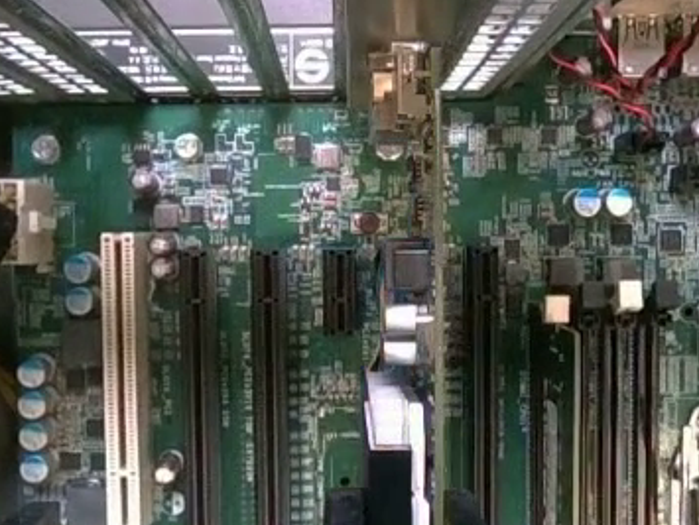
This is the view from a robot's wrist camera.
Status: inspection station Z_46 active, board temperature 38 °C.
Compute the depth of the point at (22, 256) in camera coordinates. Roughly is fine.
21 cm.
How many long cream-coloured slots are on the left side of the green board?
There is one long cream-coloured slot.
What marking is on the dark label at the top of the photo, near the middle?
It has a pale circular logo that looks like an S shape.
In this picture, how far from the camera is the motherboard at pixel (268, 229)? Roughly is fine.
23 cm.
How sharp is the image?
Slightly soft and grainy.
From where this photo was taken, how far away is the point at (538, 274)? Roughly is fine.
23 cm.
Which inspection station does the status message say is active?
The active inspection station is Z_46.
